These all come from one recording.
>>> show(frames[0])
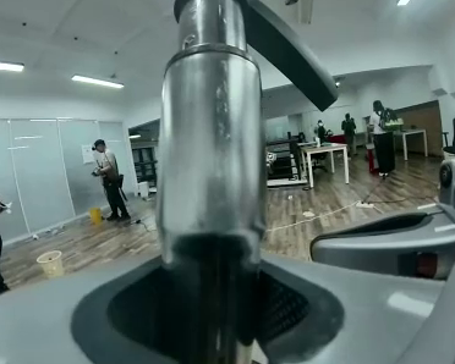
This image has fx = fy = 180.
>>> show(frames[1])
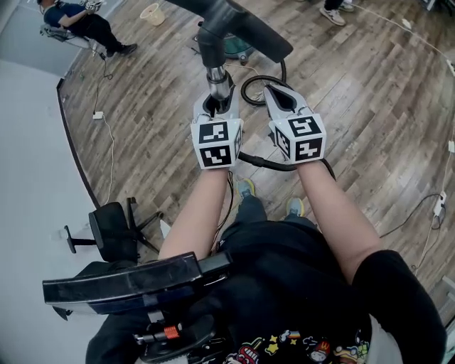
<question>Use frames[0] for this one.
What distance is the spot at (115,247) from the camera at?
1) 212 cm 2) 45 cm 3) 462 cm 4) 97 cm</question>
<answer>1)</answer>
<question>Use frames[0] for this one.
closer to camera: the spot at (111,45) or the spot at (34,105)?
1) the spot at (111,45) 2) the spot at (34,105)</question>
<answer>2)</answer>
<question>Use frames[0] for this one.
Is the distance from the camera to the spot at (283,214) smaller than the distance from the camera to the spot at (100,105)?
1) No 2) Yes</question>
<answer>2)</answer>
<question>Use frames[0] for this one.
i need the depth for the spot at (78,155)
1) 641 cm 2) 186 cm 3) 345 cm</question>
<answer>3)</answer>
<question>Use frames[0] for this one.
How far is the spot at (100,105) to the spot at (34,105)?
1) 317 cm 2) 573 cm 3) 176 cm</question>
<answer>3)</answer>
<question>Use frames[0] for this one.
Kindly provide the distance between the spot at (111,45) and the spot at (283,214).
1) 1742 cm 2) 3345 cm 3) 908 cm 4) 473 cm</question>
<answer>4)</answer>
